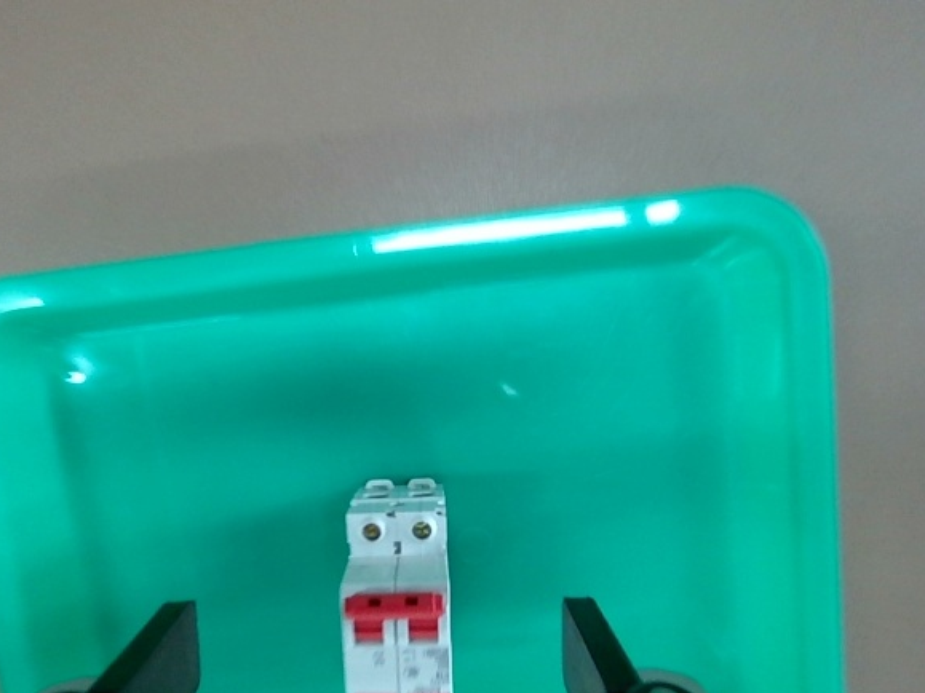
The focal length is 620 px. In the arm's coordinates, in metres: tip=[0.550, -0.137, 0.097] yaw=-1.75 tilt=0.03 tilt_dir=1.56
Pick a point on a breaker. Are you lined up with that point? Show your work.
Breaker: at (393, 594)
Where the gripper would land: (392, 534)
Offset right in the image ≈ 0.002 m
Offset up in the image ≈ -0.012 m
Image right, in the arm's axes = (cos(yaw), sin(yaw)) = (cos(-1.75), sin(-1.75)) = (-0.178, -0.984)
Image up, in the arm's axes = (-sin(yaw), cos(yaw)) = (0.984, -0.178)
Move = offset right × image right + offset up × image up = 0.002 × (-0.178, -0.984) + (-0.012) × (0.984, -0.178) = (-0.012, 0.000) m
Goal = tip + move = (0.550, -0.137) + (-0.012, 0.000) = (0.538, -0.137) m
Distance to move = √((-0.012)² + 0.000²) = 0.012 m
Lined up (within 0.02 m)? 0.012 < 0.02, so yes
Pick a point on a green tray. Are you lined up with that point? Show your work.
Green tray: at (606, 371)
Where the gripper would land: (392, 534)
Offset right in the image ≈ 0.086 m
Offset up in the image ≈ 0.053 m
Image right, in the arm's axes = (cos(yaw), sin(yaw)) = (cos(-1.75), sin(-1.75)) = (-0.178, -0.984)
Image up, in the arm's axes = (-sin(yaw), cos(yaw)) = (0.984, -0.178)
Move = offset right × image right + offset up × image up = 0.086 × (-0.178, -0.984) + 0.053 × (0.984, -0.178) = (0.037, -0.094) m
Goal = tip + move = (0.550, -0.137) + (0.037, -0.094) = (0.587, -0.231) m
Distance to move = √(0.037² + (-0.094)²) = 0.101 m
Lined up (within 0.02 m)? 0.101 ≥ 0.02, so no
